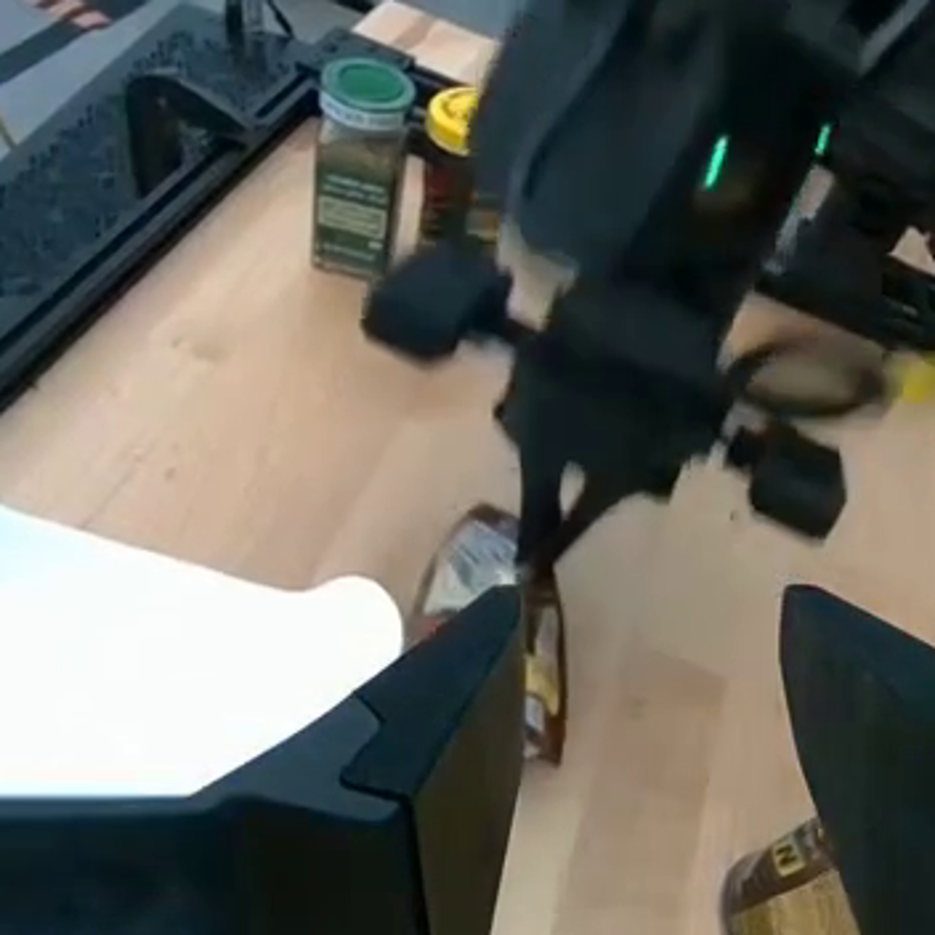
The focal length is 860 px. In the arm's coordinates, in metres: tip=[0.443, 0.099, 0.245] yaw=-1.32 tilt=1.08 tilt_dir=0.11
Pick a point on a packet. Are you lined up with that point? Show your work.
Packet: pixel (479, 561)
Where the gripper would land if lowered straight down: below the image
Gap right in the image ≈ 0.003 m
Gap up in the image ≈ 0.158 m
Image right, in the arm's axes = (cos(yaw), sin(yaw)) = (cos(-1.32), sin(-1.32)) = (0.248, -0.969)
Image up, in the arm's axes = (-sin(yaw), cos(yaw)) = (0.969, 0.248)
Move = gap right * image right + gap up * image up = 0.003 * (0.248, -0.969) + 0.158 * (0.969, 0.248) = (0.154, 0.036) m
Goal = tip + move = (0.443, 0.099) + (0.154, 0.036) = (0.597, 0.135) m
Distance to move = sqrt(0.154^2 + 0.036^2) = 0.158 m
Lined up (within 0.02 m)? 0.158 >= 0.02, so no
